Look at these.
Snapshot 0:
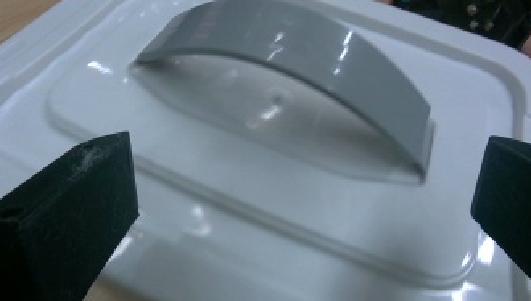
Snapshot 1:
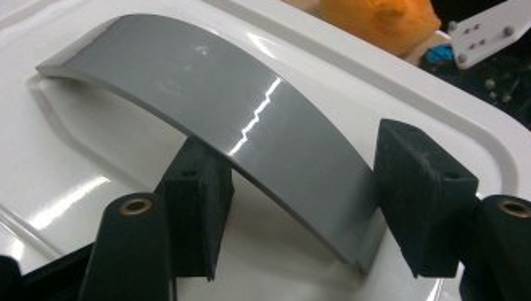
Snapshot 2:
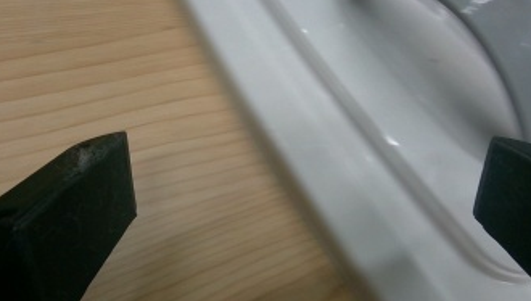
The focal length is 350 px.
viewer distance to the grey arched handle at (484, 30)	11.3 centimeters
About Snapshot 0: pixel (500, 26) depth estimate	24.0 centimeters
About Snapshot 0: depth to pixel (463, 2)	24.0 centimeters
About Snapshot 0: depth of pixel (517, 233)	7.7 centimeters
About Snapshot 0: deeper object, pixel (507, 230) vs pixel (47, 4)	Pixel (47, 4)
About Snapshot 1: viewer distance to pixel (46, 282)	6.1 centimeters
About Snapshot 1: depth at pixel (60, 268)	6.3 centimeters
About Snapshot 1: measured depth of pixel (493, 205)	6.9 centimeters
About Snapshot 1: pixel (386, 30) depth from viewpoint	37.9 centimeters
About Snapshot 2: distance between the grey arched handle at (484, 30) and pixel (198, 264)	12.2 centimeters
